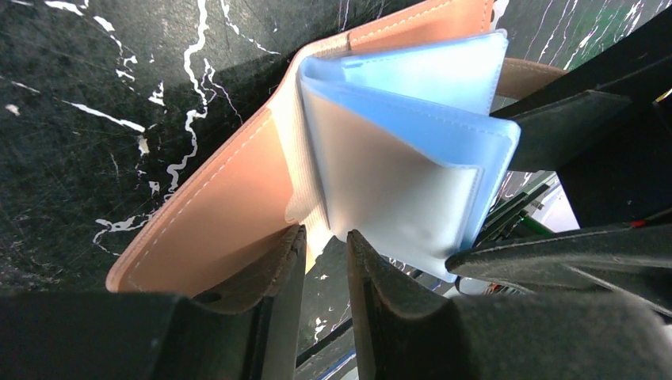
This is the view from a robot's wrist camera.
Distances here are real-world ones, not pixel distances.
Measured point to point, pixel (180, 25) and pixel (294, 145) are 5.2 centimeters apart.
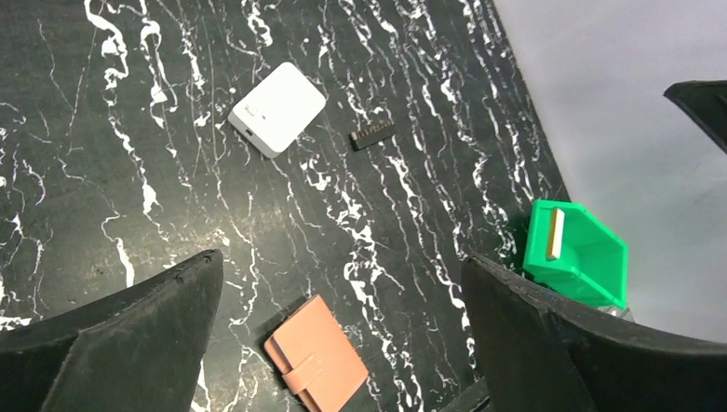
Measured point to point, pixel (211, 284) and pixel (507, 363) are 9.8 centimeters apart.
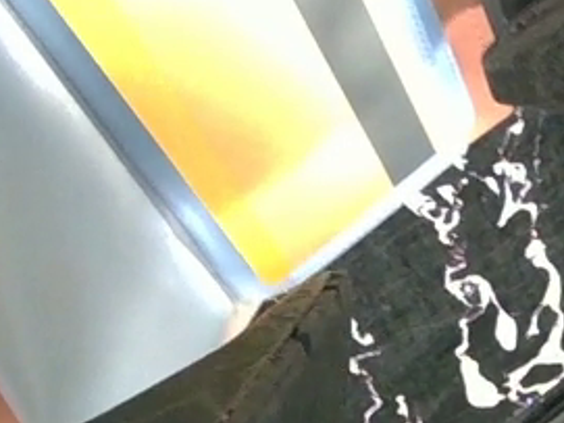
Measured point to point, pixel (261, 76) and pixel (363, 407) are 11.0 centimeters apart.
